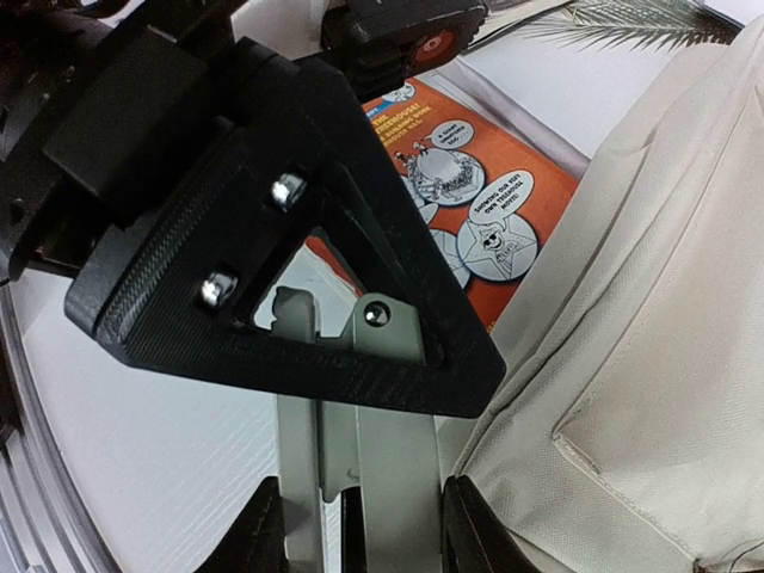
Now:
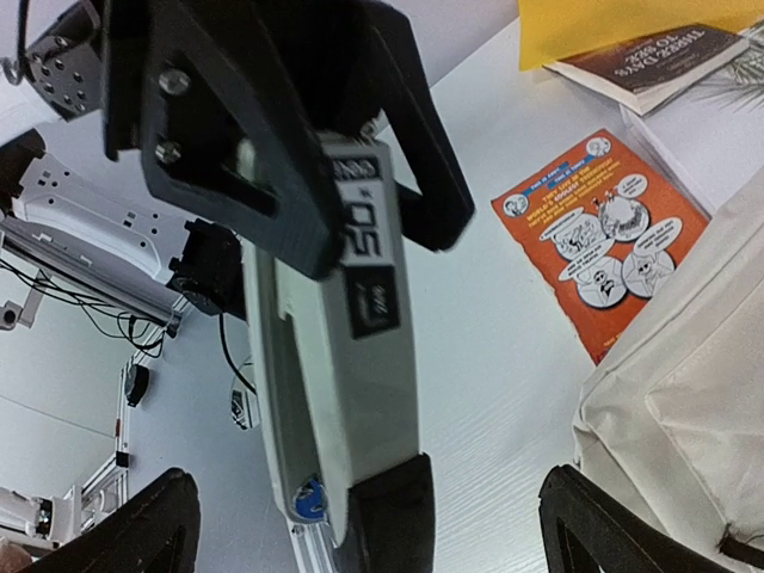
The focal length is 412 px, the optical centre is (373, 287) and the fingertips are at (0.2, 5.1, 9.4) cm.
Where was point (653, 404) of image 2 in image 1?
[566, 443]
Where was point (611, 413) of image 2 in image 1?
[509, 473]
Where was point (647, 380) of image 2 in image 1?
[551, 413]
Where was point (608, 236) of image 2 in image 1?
[427, 201]
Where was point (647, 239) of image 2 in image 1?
[487, 200]
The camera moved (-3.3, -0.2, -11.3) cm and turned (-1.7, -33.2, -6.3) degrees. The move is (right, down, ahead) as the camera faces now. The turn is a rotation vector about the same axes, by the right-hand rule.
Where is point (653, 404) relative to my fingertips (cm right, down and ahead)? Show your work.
In image 1: (566, 443)
Lens distortion: too large to triangulate
Estimated depth: about 18.1 cm
Right of the camera: about 15.1 cm
Down from the camera: about 6.3 cm
From the fingertips = (right, down, depth) - fingertips = (15.1, 6.3, 18.1) - (0.2, 5.1, 9.4) = (14.9, 1.2, 8.7) cm
Would the fingertips close on that exact spot? no
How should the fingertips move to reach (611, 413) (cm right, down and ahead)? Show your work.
In image 1: (509, 473)
Lens distortion: too large to triangulate
Estimated depth: about 19.7 cm
Right of the camera: about 13.3 cm
Down from the camera: about 7.1 cm
From the fingertips = (right, down, depth) - fingertips = (13.3, 7.1, 19.7) - (0.2, 5.1, 9.4) = (13.1, 2.0, 10.3) cm
Would the fingertips close on that exact spot? no
